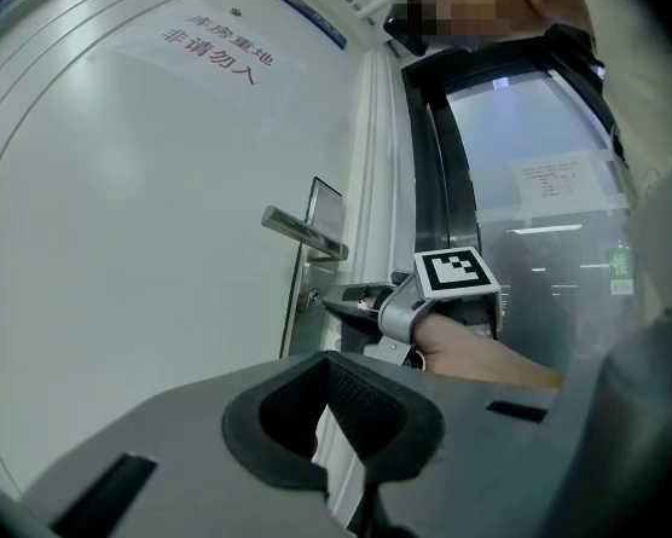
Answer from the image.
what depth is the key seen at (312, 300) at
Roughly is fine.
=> 11 inches
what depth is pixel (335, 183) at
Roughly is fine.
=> 13 inches
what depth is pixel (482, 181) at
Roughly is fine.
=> 21 inches
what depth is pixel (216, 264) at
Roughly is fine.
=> 7 inches
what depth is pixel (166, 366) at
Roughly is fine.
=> 5 inches
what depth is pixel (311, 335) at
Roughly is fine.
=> 10 inches
